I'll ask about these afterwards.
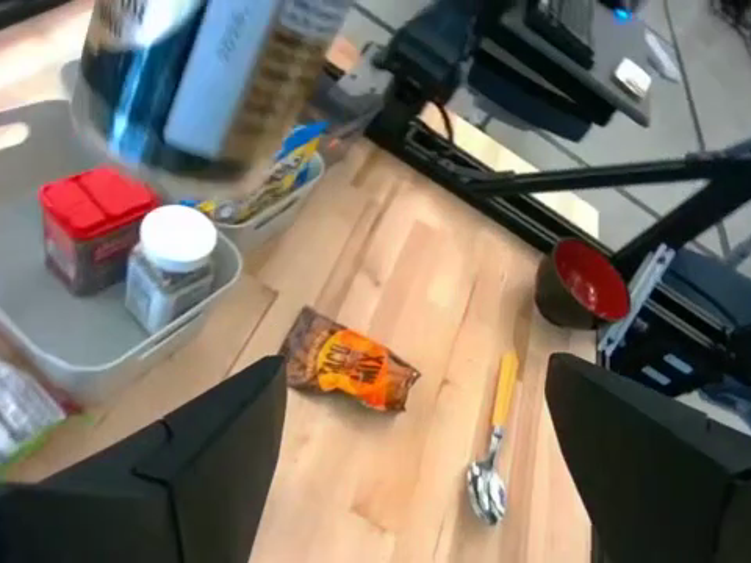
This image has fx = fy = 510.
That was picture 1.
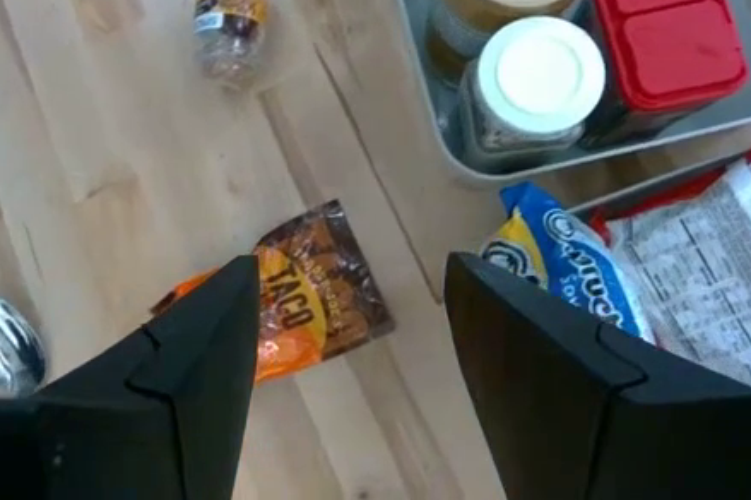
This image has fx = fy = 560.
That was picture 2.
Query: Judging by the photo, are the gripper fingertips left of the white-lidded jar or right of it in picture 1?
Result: Right.
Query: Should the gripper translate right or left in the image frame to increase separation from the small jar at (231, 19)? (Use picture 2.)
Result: Right.
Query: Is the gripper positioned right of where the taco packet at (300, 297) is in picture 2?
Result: Yes.
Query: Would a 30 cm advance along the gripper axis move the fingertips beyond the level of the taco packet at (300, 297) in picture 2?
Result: Yes.
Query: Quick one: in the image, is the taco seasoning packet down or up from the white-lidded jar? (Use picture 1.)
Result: Down.
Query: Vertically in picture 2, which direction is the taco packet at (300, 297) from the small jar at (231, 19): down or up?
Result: Down.
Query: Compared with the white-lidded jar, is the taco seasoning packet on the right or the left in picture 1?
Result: Right.
